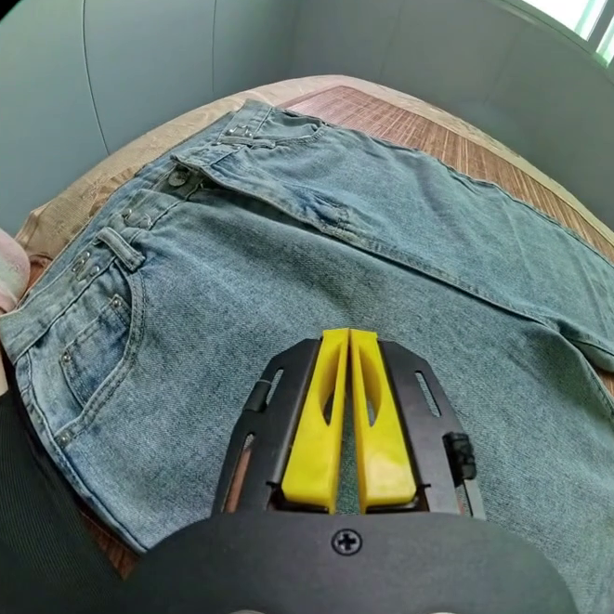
[request] How much distance separates the camera from point (493, 193)?
[reply] 35.3 cm
[request] How much distance separates the camera from point (318, 167)?
[reply] 29.6 cm
[request] How much distance separates the camera from point (571, 276)?
[reply] 27.9 cm
